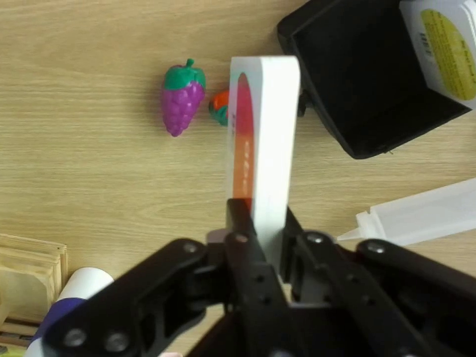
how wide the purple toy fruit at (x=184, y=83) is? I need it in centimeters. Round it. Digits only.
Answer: 4
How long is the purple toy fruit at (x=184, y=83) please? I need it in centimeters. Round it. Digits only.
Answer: 7
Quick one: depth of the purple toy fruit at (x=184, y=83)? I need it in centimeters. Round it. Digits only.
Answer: 34
